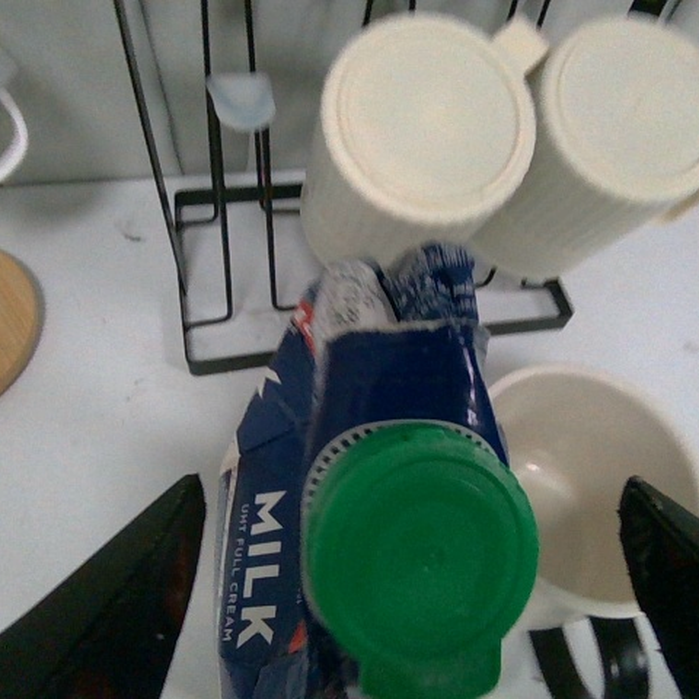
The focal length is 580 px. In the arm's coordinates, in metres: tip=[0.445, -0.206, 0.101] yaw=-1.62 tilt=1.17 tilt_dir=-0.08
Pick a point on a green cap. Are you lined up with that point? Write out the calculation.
Green cap: pixel (423, 545)
Where the gripper would land if it went straight down: (399, 481)
Error right in the picture ≈ -0.003 m
Error up in the picture ≈ -0.021 m
Picture right, in the arm's axes = (cos(yaw), sin(yaw)) = (cos(-1.62), sin(-1.62)) = (-0.049, -0.999)
Picture up, in the arm's axes = (-sin(yaw), cos(yaw)) = (0.999, -0.049)
Move = error right × picture right + error up × picture up = -0.003 × (-0.049, -0.999) + (-0.021) × (0.999, -0.049) = (-0.021, 0.004) m
Goal = tip + move = (0.445, -0.206) + (-0.021, 0.004) = (0.424, -0.202) m
Length of the move = √((-0.021)² + 0.004²) = 0.021 m
Lined up (within 0.02 m)? 0.021 ≥ 0.02, so no
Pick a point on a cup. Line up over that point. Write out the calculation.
Cup: pixel (594, 459)
Where the gripper would land if it went straight down: (399, 481)
Error right in the picture ≈ 0.117 m
Error up in the picture ≈ 0.078 m
Picture right, in the arm's axes = (cos(yaw), sin(yaw)) = (cos(-1.62), sin(-1.62)) = (-0.049, -0.999)
Picture up, in the arm's axes = (-sin(yaw), cos(yaw)) = (0.999, -0.049)
Move = error right × picture right + error up × picture up = 0.117 × (-0.049, -0.999) + 0.078 × (0.999, -0.049) = (0.072, -0.121) m
Goal = tip + move = (0.445, -0.206) + (0.072, -0.121) = (0.517, -0.327) m
Length of the move = √(0.072² + (-0.121)²) = 0.141 m
Lined up to begin with (within 0.02 m)? 0.141 ≥ 0.02, so no
